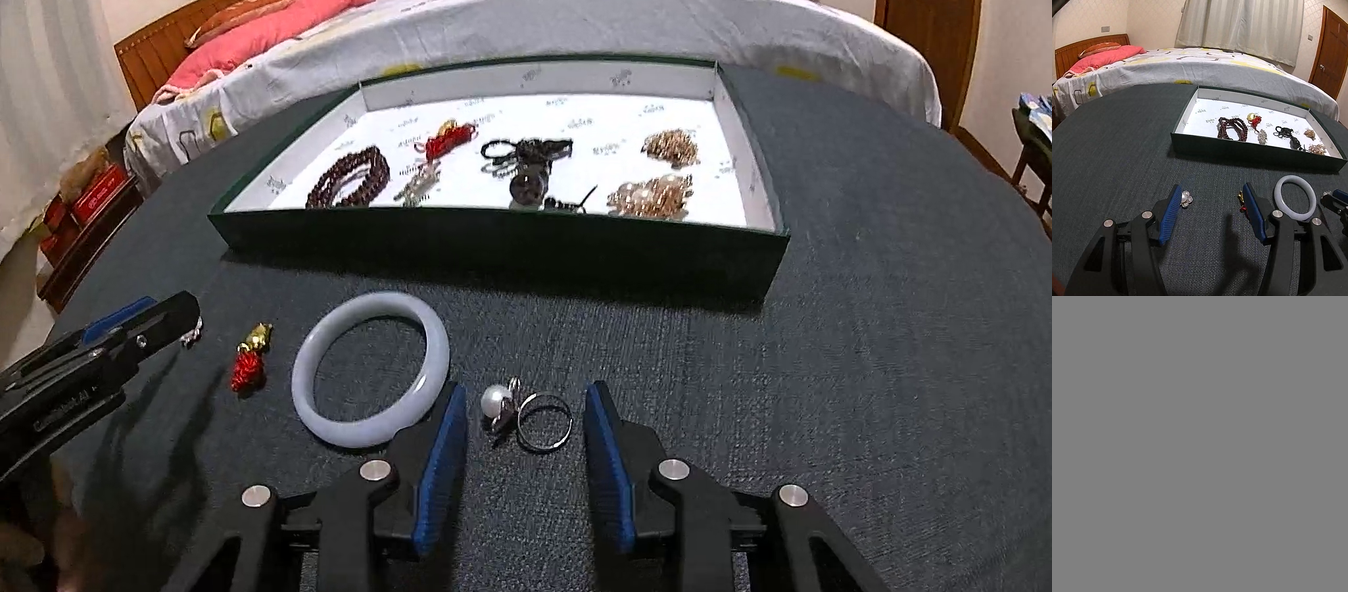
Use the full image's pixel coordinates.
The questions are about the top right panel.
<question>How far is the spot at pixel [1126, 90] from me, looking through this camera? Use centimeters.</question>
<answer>45.4 cm.</answer>
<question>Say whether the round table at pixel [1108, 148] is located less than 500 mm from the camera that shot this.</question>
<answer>Yes.</answer>
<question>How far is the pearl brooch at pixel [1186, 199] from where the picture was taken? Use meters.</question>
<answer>0.145 m.</answer>
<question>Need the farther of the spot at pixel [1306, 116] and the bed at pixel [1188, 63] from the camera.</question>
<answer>The bed at pixel [1188, 63].</answer>
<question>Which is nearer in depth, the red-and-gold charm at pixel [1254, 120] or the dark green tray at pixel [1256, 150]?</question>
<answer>The dark green tray.</answer>
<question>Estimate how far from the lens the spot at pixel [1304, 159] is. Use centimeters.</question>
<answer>17.0 cm.</answer>
